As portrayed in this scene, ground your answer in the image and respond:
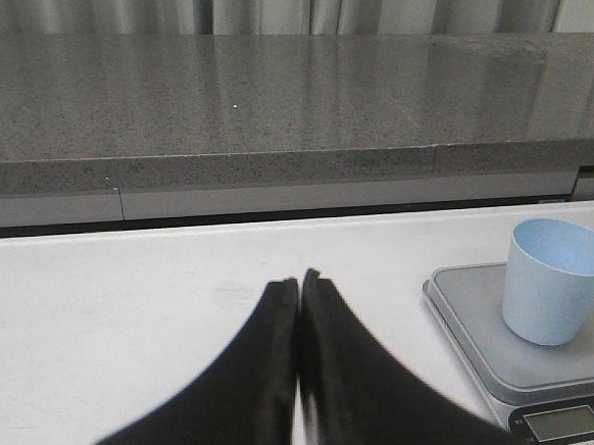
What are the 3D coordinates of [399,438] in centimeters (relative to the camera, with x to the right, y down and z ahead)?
(1.2, 2.6, 6.2)

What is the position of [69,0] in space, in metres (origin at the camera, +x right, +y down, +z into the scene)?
(-0.471, -0.460, 1.026)

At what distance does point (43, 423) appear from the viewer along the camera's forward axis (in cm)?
38.4

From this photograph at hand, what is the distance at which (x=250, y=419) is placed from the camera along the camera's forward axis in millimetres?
66

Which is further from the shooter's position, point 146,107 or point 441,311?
point 146,107

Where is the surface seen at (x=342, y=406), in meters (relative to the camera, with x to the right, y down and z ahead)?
(0.006, 0.025, 0.069)

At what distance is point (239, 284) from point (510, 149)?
369mm

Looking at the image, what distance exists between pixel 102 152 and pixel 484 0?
100.0 cm

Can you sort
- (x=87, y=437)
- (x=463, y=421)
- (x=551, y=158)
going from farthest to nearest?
1. (x=551, y=158)
2. (x=87, y=437)
3. (x=463, y=421)

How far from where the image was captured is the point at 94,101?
0.691 meters

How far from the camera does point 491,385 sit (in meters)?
0.390

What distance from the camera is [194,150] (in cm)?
56.3

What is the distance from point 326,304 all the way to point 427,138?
54.1 cm

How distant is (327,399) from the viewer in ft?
0.250

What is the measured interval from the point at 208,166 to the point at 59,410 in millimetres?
280

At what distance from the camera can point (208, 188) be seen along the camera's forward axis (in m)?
0.584

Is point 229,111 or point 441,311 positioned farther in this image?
point 229,111

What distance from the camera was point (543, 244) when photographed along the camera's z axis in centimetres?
41.6

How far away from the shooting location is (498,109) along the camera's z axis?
0.706 m

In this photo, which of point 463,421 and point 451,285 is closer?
point 463,421

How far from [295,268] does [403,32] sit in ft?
2.776

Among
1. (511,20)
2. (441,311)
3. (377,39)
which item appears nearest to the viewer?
(441,311)

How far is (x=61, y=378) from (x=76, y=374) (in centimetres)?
1.1
